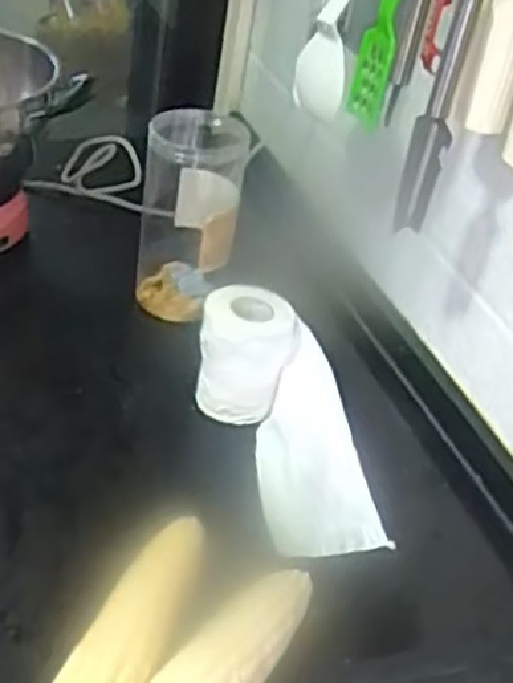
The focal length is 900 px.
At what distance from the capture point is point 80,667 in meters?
0.555

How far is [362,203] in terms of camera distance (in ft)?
3.252

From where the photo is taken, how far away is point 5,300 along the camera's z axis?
3.259 feet

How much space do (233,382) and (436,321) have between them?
20.5 centimetres

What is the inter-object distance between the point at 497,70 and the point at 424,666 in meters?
0.435

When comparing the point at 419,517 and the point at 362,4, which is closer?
the point at 419,517

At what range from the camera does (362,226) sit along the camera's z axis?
98.4cm

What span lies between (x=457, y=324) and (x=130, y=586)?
1.299ft

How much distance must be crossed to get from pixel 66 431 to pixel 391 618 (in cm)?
32.2

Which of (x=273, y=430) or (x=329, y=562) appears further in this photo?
(x=273, y=430)

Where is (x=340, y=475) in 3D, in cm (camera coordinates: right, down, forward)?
(7.0, 11.4, 77.0)

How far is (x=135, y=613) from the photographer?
23.64 inches

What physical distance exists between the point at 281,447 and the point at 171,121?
345 mm

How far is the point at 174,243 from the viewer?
997 millimetres

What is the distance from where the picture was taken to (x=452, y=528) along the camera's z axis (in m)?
0.764

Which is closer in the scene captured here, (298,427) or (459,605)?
(459,605)

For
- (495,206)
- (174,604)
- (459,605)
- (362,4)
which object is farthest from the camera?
(362,4)

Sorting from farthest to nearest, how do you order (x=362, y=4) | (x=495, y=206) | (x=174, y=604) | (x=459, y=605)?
(x=362, y=4) → (x=495, y=206) → (x=459, y=605) → (x=174, y=604)

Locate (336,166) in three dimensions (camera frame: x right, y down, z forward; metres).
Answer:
(0.090, -0.201, 1.065)

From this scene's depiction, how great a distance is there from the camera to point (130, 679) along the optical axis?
557mm

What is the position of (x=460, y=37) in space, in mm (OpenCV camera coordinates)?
(147, -221, 683)

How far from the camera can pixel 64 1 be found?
4.571ft

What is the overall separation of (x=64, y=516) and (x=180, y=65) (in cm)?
82.6
